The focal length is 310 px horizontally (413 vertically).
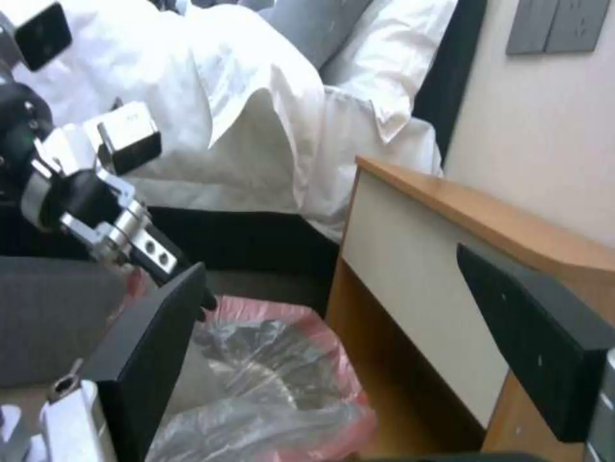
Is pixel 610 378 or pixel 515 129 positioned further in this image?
pixel 515 129

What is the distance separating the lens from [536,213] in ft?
2.09

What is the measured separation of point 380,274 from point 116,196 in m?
0.43

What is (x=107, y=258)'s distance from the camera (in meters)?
0.21

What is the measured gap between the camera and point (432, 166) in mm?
822

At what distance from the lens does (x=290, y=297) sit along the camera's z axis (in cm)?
77.7

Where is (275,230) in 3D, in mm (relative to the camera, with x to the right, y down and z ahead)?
(-72, -3, 693)

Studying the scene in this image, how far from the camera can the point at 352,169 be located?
0.72m

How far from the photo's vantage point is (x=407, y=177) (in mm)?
550

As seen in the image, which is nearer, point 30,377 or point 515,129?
point 30,377

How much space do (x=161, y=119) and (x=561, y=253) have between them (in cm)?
56.4

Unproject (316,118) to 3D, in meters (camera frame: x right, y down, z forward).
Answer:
(0.017, -0.156, 0.569)

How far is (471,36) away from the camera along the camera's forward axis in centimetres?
77.8

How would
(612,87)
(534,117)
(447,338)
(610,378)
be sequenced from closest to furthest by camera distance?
1. (610,378)
2. (447,338)
3. (612,87)
4. (534,117)

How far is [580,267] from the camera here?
0.32 m

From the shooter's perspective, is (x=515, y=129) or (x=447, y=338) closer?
(x=447, y=338)

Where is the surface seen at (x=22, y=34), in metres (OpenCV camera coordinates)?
(-0.218, -0.113, 0.236)

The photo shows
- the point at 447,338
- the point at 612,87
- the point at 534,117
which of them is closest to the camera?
the point at 447,338

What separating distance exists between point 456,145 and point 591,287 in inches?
21.46

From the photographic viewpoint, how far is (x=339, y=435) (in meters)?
0.29

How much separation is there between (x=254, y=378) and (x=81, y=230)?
0.658 ft

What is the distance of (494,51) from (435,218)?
51.2 cm

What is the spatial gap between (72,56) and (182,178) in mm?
199
